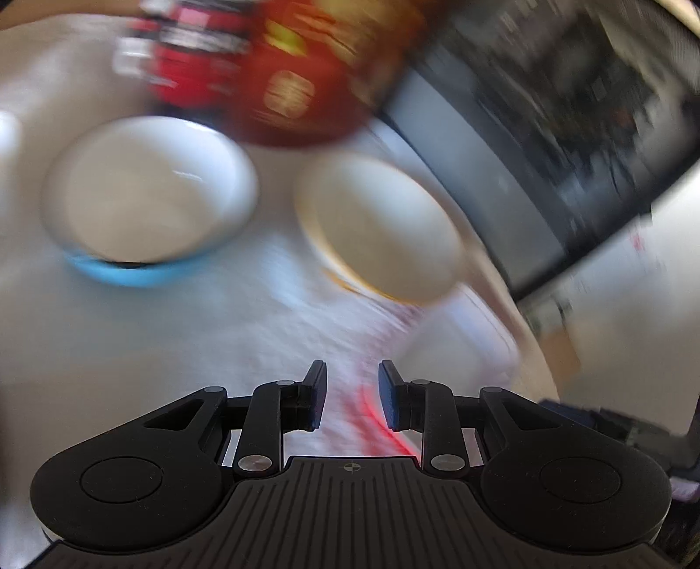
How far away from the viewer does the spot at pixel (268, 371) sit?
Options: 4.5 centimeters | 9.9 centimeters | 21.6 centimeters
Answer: 21.6 centimeters
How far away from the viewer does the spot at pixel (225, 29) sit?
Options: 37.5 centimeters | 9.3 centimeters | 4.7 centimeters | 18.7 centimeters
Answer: 18.7 centimeters
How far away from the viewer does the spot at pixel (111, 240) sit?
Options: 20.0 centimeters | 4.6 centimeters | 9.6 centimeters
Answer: 20.0 centimeters
